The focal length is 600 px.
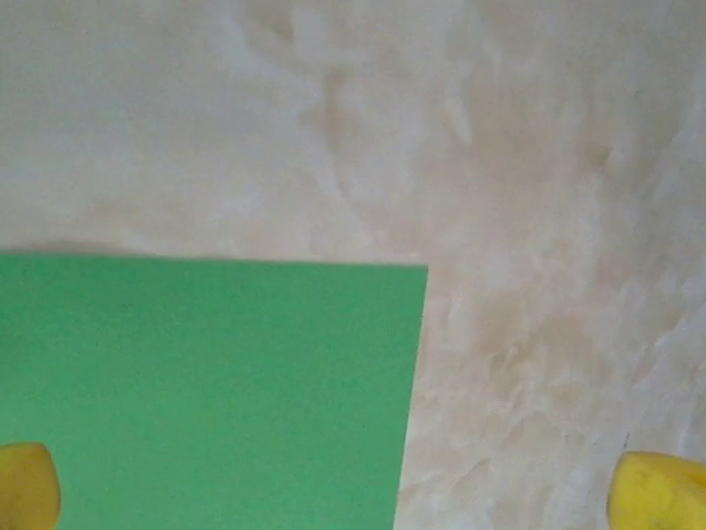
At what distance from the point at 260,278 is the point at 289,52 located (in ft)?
0.178

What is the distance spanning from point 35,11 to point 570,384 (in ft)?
0.747

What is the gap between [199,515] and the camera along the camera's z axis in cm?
14.4

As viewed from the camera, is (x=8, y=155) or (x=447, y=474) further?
(x=447, y=474)

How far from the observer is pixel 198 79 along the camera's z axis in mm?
126

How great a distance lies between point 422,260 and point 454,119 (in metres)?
0.043

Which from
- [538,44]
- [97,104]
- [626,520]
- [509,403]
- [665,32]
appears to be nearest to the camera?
[626,520]

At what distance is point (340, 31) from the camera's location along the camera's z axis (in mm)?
148

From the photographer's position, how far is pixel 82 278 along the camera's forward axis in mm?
118

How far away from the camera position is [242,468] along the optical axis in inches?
5.91

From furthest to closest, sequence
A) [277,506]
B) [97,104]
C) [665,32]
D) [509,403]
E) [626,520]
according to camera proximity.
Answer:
1. [665,32]
2. [509,403]
3. [277,506]
4. [97,104]
5. [626,520]

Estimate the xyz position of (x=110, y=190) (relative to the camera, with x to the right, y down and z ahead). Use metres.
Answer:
(-0.049, -0.015, 0.118)

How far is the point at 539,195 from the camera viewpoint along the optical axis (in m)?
0.215

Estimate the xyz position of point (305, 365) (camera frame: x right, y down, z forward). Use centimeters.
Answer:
(-1.3, 2.6, 15.8)

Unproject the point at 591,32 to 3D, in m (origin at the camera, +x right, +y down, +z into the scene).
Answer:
(0.087, -0.085, 0.219)

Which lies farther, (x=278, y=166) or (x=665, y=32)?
(x=665, y=32)

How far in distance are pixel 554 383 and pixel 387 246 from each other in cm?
11.3

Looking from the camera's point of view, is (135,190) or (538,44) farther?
(538,44)

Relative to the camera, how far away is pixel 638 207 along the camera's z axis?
0.264 metres

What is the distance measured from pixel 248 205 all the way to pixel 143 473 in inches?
2.57

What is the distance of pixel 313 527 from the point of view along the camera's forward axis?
6.67 inches

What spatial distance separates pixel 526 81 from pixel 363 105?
0.072 meters

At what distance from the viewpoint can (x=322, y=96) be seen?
5.83 inches
